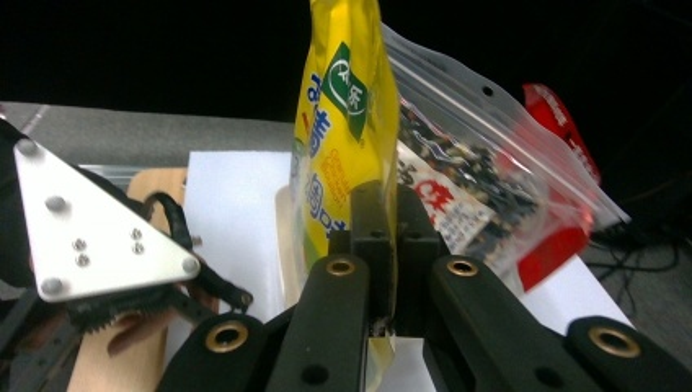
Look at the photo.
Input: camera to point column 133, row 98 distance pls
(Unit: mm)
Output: Approximately 1161 mm.
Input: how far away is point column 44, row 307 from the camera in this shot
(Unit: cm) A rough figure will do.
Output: Approximately 18 cm.
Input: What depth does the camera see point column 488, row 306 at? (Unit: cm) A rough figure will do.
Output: Approximately 6 cm.
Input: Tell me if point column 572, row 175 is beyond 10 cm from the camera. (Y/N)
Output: Y.
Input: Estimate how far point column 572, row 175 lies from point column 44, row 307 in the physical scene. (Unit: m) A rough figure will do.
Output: Approximately 0.30 m.
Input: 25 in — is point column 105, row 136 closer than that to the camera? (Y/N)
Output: N.
